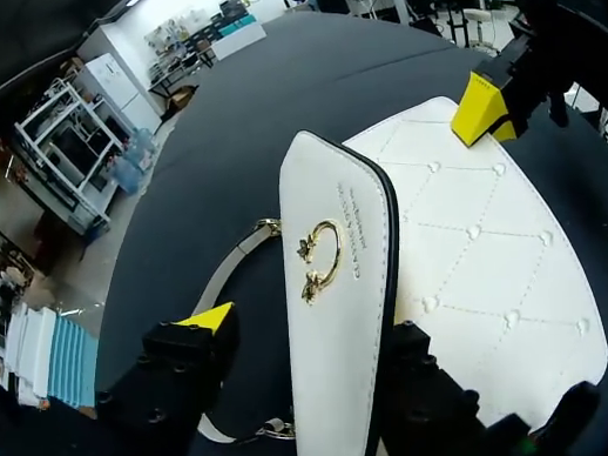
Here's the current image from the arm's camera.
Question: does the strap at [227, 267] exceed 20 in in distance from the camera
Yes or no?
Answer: No.

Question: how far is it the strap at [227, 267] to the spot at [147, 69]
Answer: 603.6 cm.

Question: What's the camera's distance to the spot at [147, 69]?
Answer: 383.0 cm.

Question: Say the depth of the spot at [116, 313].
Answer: 24.2 cm.

